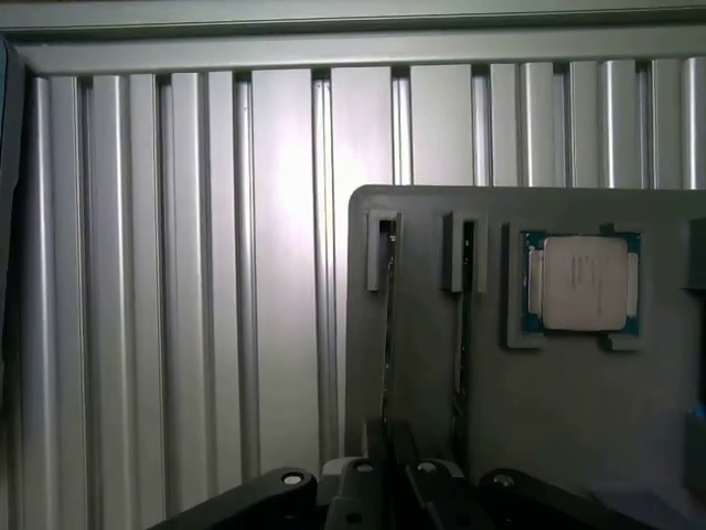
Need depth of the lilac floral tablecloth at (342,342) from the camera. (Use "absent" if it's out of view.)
absent
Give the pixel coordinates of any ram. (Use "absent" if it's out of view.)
(387,330)
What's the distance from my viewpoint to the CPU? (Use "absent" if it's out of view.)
around 193 millimeters
